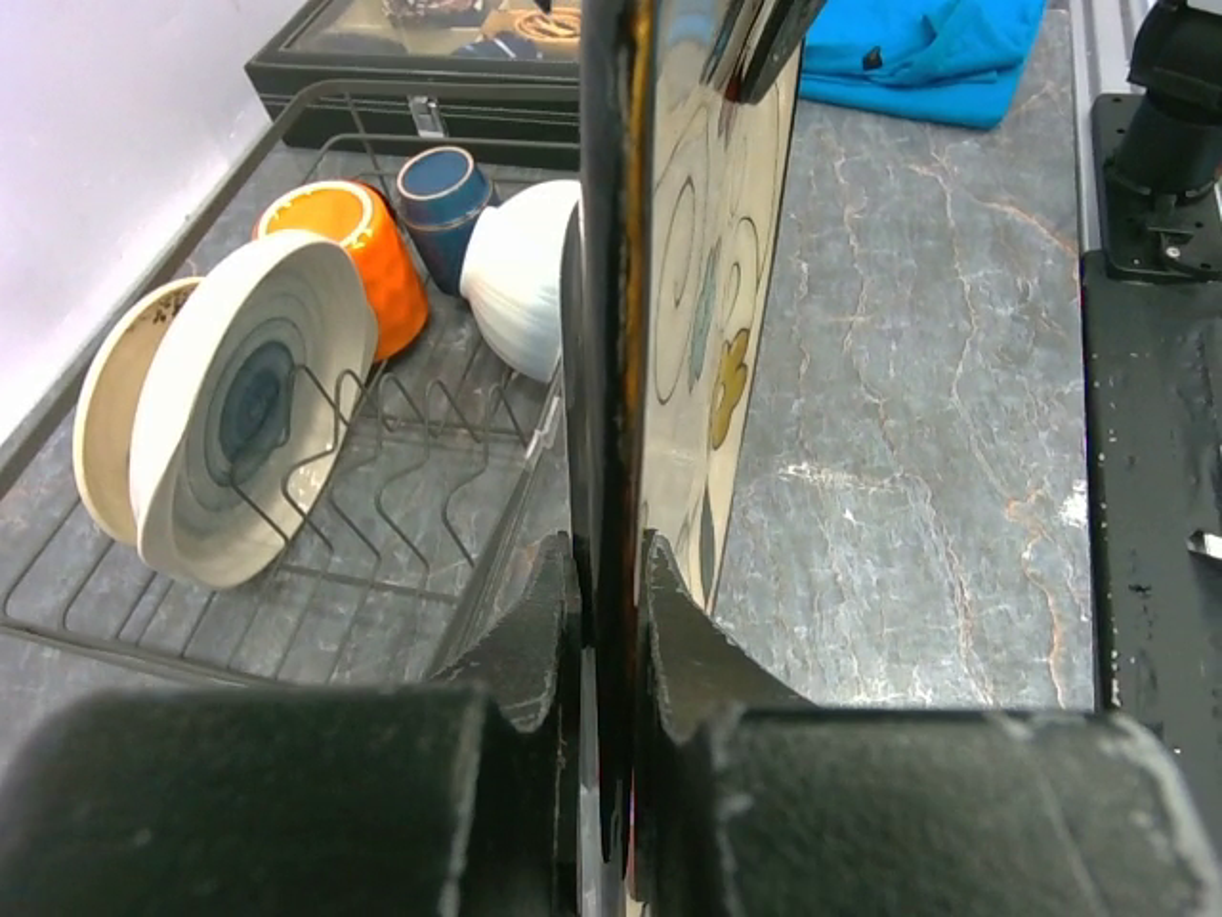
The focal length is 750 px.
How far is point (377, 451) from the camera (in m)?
0.483
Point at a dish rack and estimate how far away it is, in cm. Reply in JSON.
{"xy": [405, 562], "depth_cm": 43.7}
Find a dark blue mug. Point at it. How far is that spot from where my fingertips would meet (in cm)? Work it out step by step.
Where the fingertips would meet: at (613, 555), depth ≈ 14.9 cm
Dark blue mug: at (443, 190), depth ≈ 45.8 cm
Ahead = object depth - fingertip depth = 45.8 - 14.9 = 30.9 cm
Right of the fingertips ≈ -10.8 cm
Down from the fingertips ≈ -18.5 cm
Straight-line distance = √(ahead² + right² + down²) = √(30.9² + (-10.8)² + (-18.5)²) = 37.6 cm
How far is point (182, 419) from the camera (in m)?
0.293
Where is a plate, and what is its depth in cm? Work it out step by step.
Location: (239, 421)
Edges: (180, 577), (310, 234)
Size in the image = √((310 - 180)² + (577 - 234)²) = 367 px
True size ≈ 16.7 cm
Distance = focal length · true size / size in the image = 750 · 16.7 / 367 = 34.1 cm
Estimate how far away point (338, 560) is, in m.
0.442
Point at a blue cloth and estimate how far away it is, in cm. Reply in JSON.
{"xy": [948, 65], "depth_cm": 59.2}
